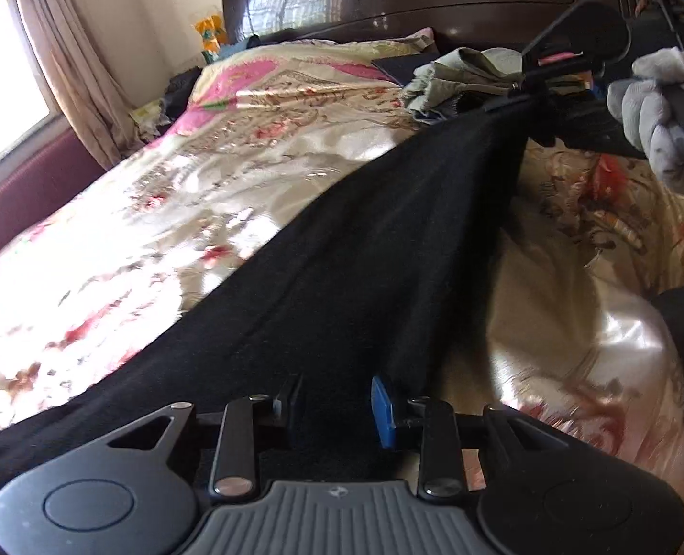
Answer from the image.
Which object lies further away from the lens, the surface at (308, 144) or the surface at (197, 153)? The surface at (197, 153)
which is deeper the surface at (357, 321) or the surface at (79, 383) The surface at (79, 383)
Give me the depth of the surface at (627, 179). Roughly 21.8 cm
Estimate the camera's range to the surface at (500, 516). Roughly 4.6 cm
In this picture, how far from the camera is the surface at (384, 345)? Roughly 18.3 cm
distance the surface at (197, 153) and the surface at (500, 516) Roughly 76.0 cm
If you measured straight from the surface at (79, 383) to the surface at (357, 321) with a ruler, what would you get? Roughly 26.2 cm
